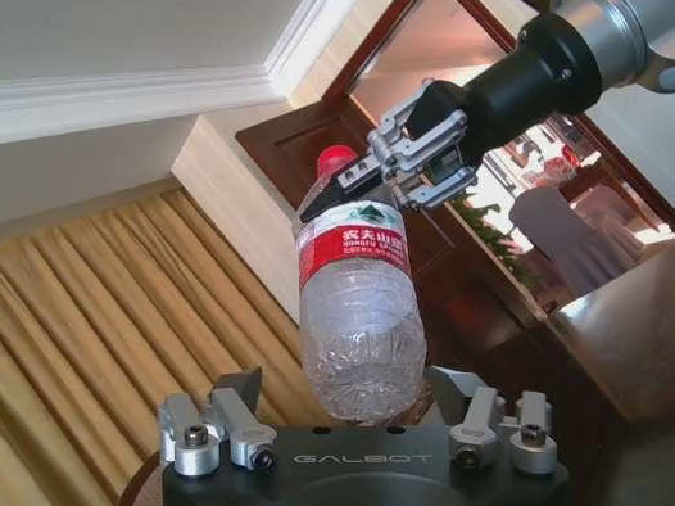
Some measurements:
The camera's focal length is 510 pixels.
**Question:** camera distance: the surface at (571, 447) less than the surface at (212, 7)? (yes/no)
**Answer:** Yes

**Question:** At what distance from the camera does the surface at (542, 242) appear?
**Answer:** 2.58 m

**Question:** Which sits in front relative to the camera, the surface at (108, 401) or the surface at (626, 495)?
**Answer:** The surface at (626, 495)

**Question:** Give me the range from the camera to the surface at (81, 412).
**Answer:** 2.17 m

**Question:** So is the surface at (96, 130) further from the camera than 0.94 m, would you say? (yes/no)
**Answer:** Yes

